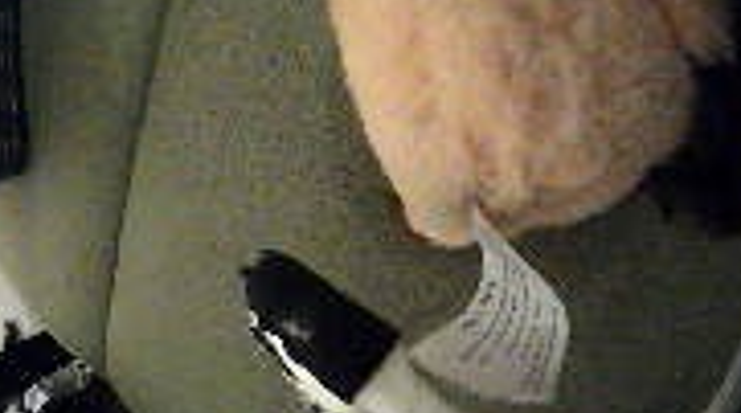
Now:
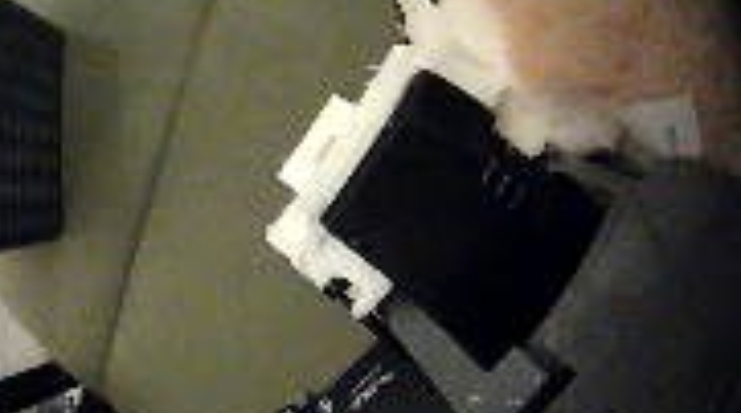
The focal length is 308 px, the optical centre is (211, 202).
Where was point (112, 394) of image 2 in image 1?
[115, 383]
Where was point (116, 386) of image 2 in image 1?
[118, 375]
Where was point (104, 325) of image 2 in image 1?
[93, 294]
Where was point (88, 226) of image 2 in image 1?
[59, 149]
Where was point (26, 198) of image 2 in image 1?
out of view
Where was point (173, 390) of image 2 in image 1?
[196, 395]
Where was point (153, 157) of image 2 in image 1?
[146, 16]
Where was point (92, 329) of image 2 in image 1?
[80, 298]
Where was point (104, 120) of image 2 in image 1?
out of view
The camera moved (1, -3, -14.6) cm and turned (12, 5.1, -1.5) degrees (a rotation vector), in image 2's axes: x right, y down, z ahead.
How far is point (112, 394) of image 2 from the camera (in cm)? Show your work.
Same point in image 1: (115, 383)
Lens distortion: too large to triangulate
Estimated depth: about 37.1 cm
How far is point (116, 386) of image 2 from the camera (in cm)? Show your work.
Same point in image 1: (118, 375)
Lens distortion: too large to triangulate
Estimated depth: about 36.6 cm
